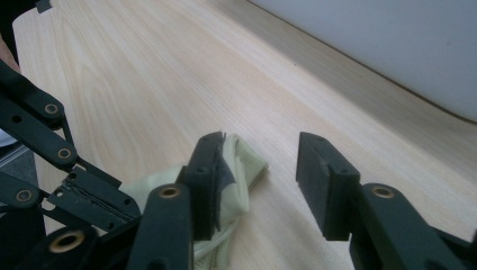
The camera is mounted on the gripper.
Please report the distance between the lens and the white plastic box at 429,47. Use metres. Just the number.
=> 0.122
